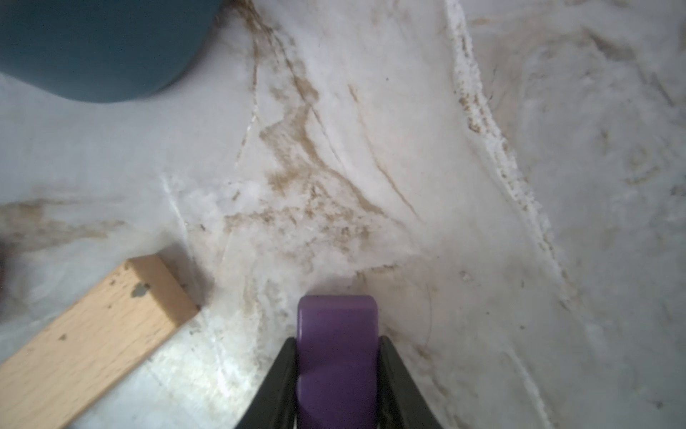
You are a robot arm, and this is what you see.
The picture puts the spot at 331,151 at a depth of 4.1 in.
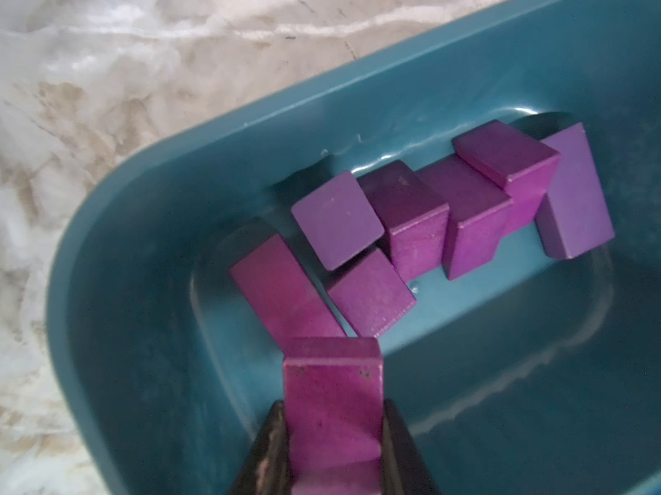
The picture puts the held brick at 331,386 at a depth of 3.0 in.
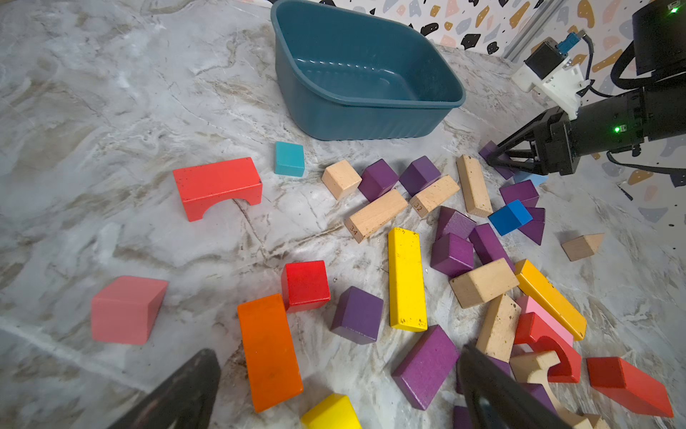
The picture puts the orange block at 268,353 at a depth of 5.8 in.
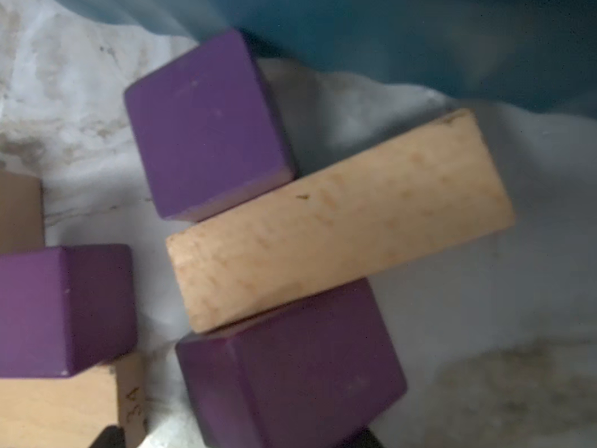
The picture puts the worktop at 583,360 at a depth of 3.8 in.
